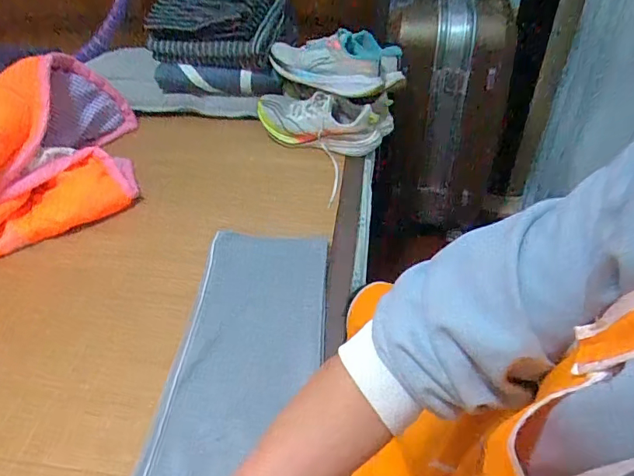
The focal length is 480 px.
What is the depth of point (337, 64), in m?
0.93
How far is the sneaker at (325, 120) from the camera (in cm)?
100.9
